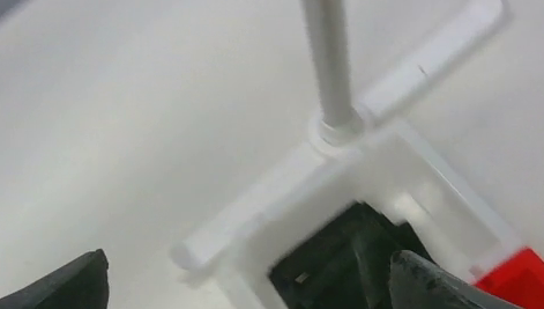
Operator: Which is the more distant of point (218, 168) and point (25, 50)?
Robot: Point (25, 50).
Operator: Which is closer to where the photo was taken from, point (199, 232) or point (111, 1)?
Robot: Point (199, 232).
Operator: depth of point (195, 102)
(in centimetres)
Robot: Approximately 49.5 cm.
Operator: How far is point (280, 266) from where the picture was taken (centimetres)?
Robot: Approximately 39.2 cm.
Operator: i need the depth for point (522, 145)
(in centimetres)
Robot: Approximately 41.2 cm.
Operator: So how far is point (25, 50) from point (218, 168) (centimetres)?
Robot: Approximately 29.1 cm.
